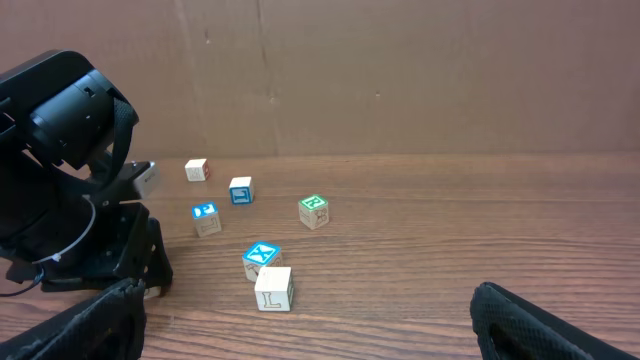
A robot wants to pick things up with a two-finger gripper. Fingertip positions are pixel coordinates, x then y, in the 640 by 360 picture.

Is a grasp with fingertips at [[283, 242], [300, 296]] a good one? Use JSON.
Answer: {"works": false, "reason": "slips"}

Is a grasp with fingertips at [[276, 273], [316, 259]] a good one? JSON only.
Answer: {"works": false, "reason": "finger_hits_object"}

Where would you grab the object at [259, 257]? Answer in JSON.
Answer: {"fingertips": [[242, 265], [308, 291]]}

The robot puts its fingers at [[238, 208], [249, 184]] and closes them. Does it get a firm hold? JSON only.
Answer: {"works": true}

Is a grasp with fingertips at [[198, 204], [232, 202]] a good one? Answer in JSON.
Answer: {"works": false, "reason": "finger_hits_object"}

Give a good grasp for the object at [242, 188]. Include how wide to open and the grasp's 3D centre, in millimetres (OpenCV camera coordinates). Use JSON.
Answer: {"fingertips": [[227, 196], [260, 195]], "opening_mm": 52, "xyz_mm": [-112, 27, 494]}

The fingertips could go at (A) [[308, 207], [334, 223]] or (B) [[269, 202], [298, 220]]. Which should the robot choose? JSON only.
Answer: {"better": "A", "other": "finger_hits_object"}

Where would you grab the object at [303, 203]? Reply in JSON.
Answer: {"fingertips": [[292, 219], [335, 215]]}

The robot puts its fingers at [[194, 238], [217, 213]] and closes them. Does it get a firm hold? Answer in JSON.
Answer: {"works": true}

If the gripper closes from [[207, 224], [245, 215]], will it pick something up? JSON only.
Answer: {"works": false, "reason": "finger_hits_object"}

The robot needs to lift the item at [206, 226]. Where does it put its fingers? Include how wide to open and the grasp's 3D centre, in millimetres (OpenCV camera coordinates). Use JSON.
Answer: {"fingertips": [[188, 230], [227, 219]], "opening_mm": 51, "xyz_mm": [-144, 62, 431]}

